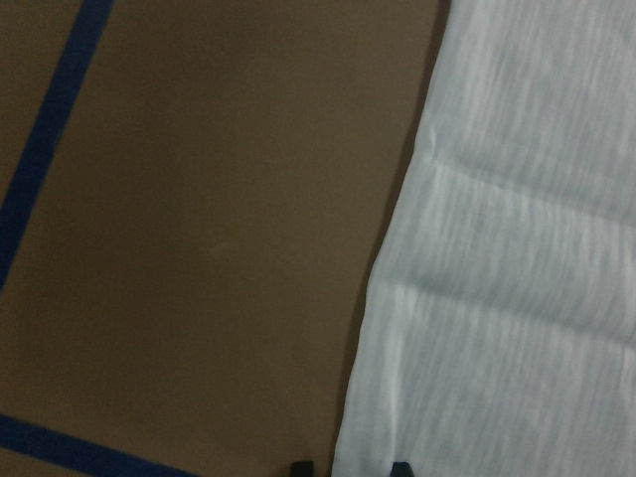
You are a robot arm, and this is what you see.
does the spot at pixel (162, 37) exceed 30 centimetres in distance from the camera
nope

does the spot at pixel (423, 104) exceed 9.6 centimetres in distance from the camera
yep

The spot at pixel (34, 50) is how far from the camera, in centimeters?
15.5

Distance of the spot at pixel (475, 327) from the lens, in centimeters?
15.7

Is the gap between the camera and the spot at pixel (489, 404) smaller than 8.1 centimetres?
nope

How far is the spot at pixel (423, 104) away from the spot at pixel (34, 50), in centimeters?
13.4

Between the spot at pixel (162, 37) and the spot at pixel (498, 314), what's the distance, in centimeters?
14.9

